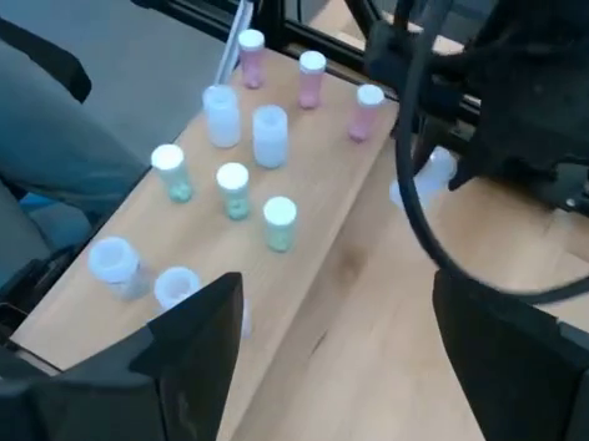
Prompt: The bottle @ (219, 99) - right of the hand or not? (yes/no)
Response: no

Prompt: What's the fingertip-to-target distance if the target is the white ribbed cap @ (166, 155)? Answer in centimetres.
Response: 28.6 cm

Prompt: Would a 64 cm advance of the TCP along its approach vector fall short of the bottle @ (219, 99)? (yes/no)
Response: no

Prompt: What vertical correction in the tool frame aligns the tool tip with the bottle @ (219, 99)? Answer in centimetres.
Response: up 3.3 cm

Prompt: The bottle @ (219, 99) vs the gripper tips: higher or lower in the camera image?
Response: higher

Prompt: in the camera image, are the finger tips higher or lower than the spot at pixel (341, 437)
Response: higher

